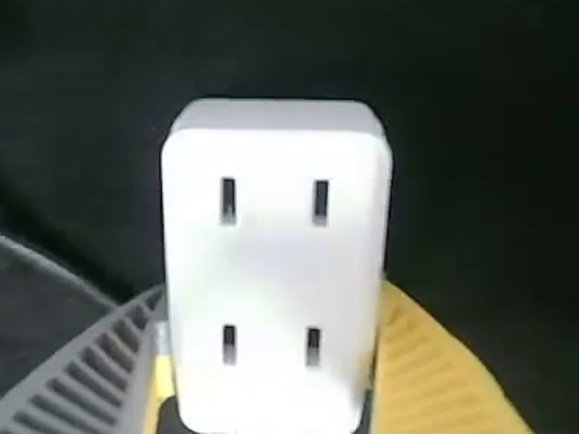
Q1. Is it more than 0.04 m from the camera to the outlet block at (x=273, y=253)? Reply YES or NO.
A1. YES.

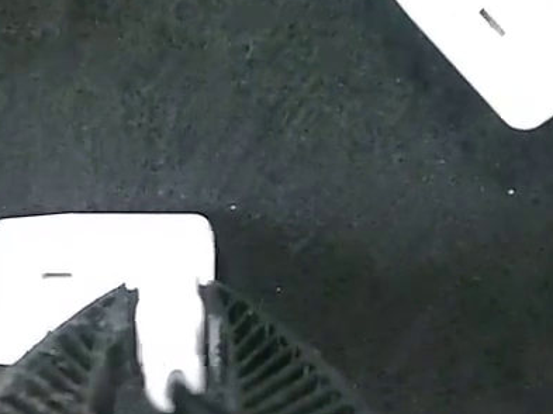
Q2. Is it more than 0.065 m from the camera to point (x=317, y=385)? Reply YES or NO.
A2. YES.

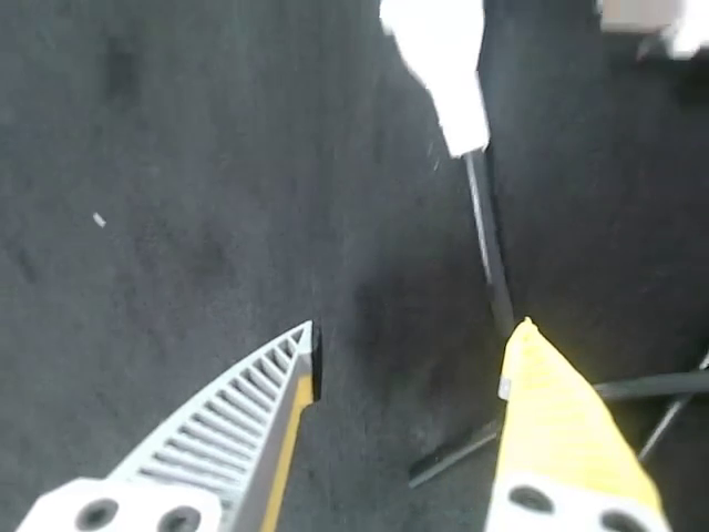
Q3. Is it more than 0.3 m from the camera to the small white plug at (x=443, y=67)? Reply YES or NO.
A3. NO.

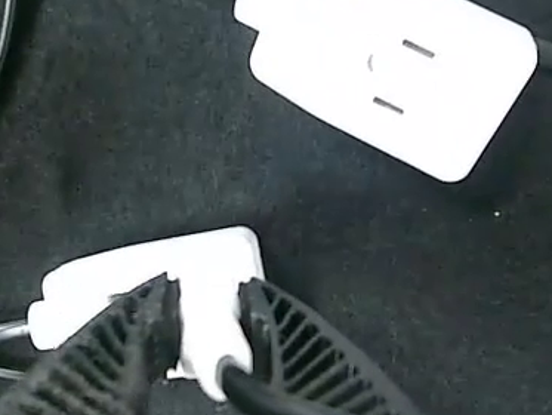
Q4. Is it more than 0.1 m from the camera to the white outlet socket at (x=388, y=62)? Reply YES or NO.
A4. YES.

